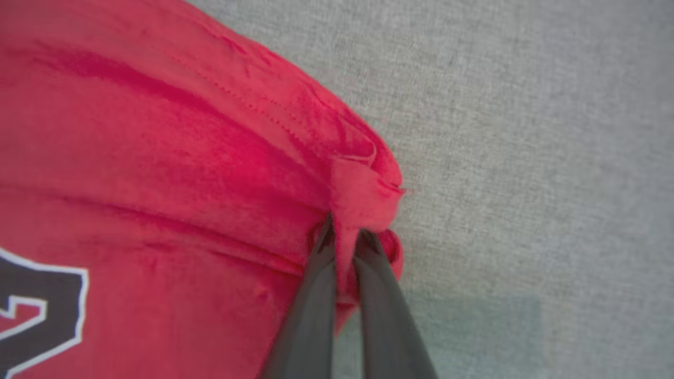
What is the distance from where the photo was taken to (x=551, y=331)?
4.05 inches

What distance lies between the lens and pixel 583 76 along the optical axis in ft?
0.311

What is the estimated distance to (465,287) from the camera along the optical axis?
0.099m

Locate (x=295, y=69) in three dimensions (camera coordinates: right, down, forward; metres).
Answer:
(-0.014, -0.041, 0.089)

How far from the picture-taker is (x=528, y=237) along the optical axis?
0.322 feet

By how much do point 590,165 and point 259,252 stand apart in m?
0.131

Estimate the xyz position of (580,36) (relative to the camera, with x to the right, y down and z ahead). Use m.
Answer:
(0.094, -0.059, 0.094)

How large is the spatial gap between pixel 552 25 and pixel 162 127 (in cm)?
14.8

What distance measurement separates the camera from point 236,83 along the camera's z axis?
88 mm

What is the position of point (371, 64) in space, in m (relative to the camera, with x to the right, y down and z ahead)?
(0.013, -0.044, 0.091)

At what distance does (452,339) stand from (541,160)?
78 mm

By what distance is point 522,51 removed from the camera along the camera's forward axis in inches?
3.67

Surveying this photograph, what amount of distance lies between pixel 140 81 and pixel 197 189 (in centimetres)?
4.1

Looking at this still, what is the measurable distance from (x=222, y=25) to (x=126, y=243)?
0.085 m

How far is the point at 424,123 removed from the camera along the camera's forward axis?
0.093 m

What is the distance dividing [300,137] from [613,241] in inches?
5.21

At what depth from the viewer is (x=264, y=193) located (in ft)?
0.301

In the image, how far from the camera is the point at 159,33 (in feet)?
0.278
